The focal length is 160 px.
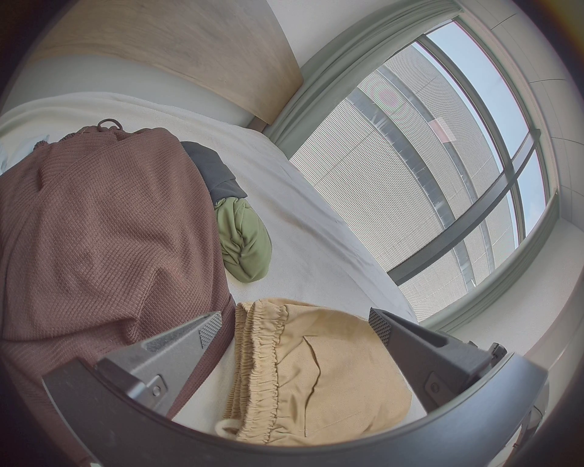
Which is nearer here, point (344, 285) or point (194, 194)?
point (194, 194)

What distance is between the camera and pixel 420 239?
3.711ft

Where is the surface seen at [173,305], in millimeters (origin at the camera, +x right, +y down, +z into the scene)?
(-88, 54, 94)

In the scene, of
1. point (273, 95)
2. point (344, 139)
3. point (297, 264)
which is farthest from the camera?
point (344, 139)

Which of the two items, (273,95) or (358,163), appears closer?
(273,95)

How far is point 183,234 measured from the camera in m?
0.131

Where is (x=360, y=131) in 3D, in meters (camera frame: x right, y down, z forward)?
(0.488, -0.725, 0.944)

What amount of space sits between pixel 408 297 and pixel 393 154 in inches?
50.03

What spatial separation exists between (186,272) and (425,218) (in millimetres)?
1524

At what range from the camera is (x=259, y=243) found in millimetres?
211

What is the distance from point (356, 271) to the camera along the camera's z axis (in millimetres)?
549

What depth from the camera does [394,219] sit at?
112.4 cm

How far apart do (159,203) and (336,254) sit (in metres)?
0.479

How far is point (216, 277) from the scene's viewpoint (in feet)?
0.524

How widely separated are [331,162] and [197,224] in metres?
1.129

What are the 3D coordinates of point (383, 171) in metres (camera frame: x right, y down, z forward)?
(0.667, -0.459, 1.011)

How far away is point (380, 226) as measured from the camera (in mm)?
1174

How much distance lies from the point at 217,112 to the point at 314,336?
87.2 cm

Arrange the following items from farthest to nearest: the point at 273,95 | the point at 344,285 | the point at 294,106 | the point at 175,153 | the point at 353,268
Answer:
the point at 294,106 → the point at 273,95 → the point at 353,268 → the point at 344,285 → the point at 175,153

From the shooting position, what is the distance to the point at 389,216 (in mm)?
1128

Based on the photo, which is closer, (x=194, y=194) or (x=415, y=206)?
(x=194, y=194)

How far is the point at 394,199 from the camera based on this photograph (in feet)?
3.489

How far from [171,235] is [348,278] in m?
0.452
